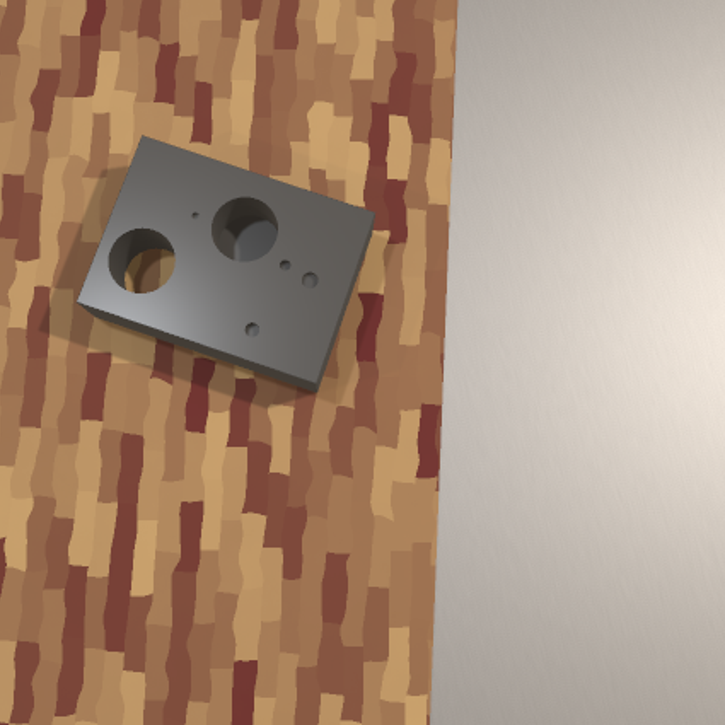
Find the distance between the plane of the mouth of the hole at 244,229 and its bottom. 4.3 centimetres
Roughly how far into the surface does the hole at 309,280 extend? 0.5 centimetres
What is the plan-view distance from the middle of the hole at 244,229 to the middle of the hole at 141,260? 6.8 centimetres
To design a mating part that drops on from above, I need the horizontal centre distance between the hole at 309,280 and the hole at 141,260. 10.8 centimetres
